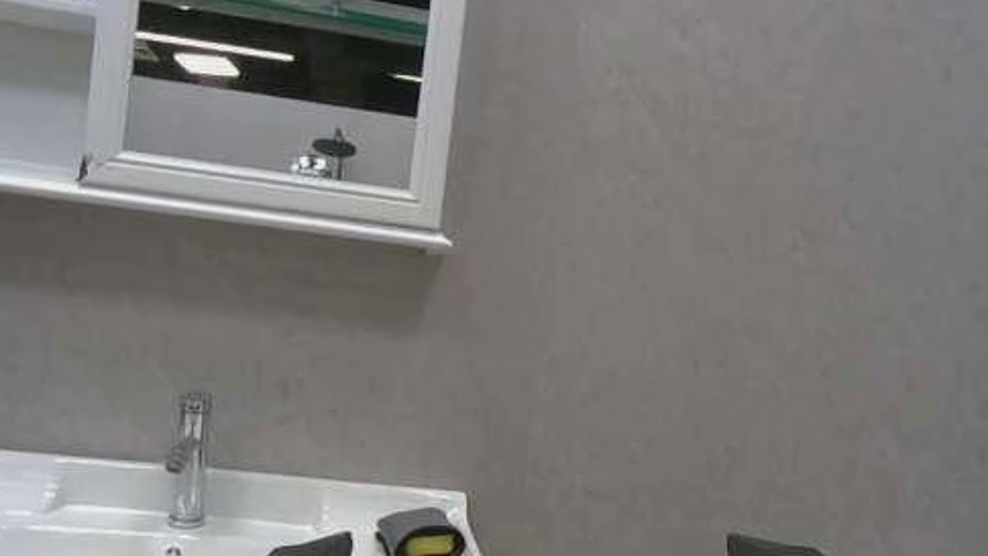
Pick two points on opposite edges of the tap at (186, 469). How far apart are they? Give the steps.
Physical size ≈ 19.6 cm
Edges: (183, 528), (190, 394)
Size in the image = √((190 − 183)² + (528 − 394)²) = 134 px
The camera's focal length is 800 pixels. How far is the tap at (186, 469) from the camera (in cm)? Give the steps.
Distance from the camera = focal length × physical size / size in the image = 800 × 19.6 / 134 = 117.0 cm
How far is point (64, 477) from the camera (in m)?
1.15
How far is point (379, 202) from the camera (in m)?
1.10
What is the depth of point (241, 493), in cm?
119.4
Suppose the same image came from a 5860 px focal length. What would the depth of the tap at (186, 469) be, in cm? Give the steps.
Distance from the camera = focal length × physical size / size in the image = 5860 × 19.6 / 134 = 857.1 cm
